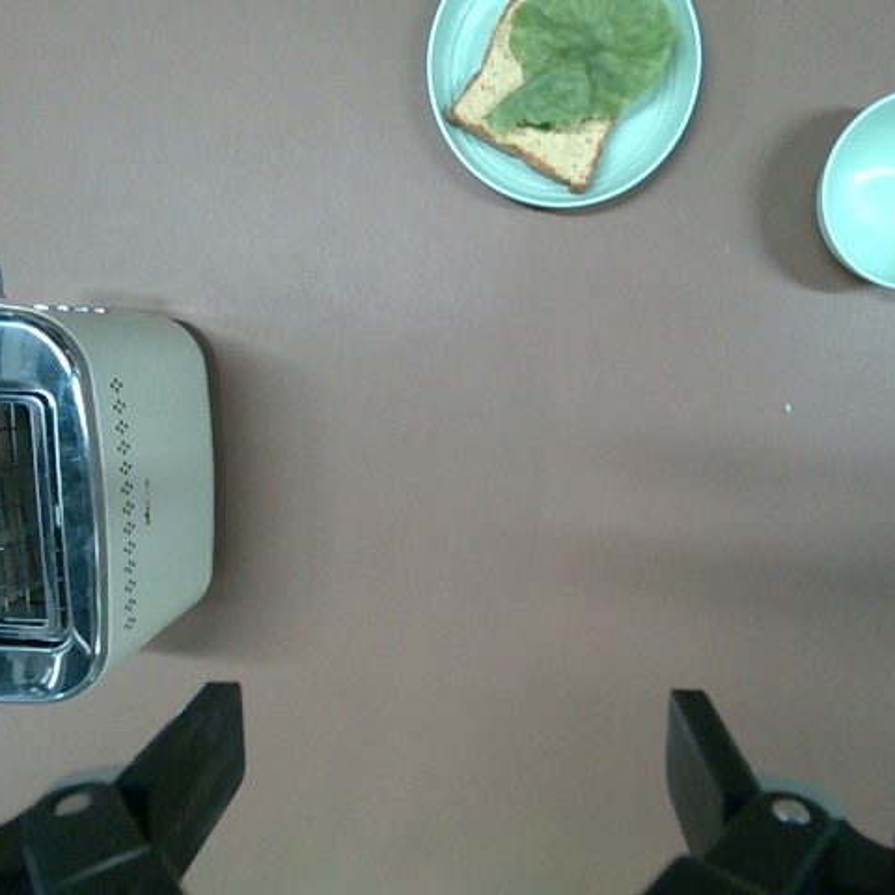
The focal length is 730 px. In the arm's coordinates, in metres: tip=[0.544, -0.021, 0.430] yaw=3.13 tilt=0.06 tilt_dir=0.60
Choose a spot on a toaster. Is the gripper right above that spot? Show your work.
Toaster: pixel (56, 496)
Going straight down, the gripper lands at: (515, 466)
Gap right in the image: about -0.272 m
Gap up in the image: about 0.010 m, ignoring height (the point only appears below the landing spot because of the viewpoint)
Image right, in the arm's axes = (cos(yaw), sin(yaw)) = (cos(3.13), sin(3.13)) = (-1.000, 0.012)
Image up, in the arm's axes = (-sin(yaw), cos(yaw)) = (-0.012, -1.000)
Move = gap right * image right + gap up * image up = -0.272 * (-1.000, 0.012) + 0.010 * (-0.012, -1.000) = (0.272, -0.013) m
Target = tip + move = (0.544, -0.021) + (0.272, -0.013) = (0.816, -0.034) m
Distance to move = sqrt(0.272^2 + (-0.013)^2) = 0.272 m
Lined up (within 0.02 m)? 0.272 >= 0.02, so no
